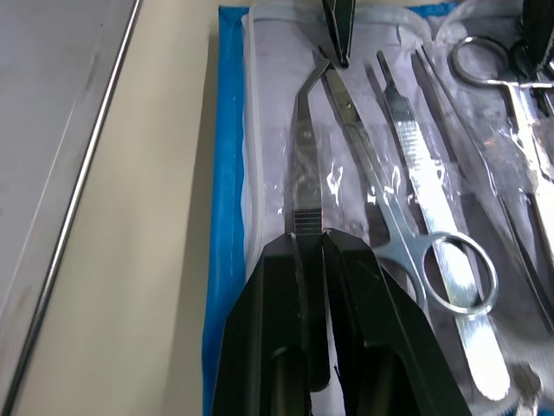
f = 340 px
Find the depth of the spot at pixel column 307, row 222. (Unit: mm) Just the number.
108
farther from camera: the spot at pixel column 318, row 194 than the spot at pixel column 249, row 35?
No
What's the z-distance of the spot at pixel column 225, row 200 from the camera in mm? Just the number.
111
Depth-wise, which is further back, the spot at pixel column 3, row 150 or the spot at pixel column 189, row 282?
spot at pixel column 3, row 150
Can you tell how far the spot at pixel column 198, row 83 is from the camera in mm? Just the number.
146
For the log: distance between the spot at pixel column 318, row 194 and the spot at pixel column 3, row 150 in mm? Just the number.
132
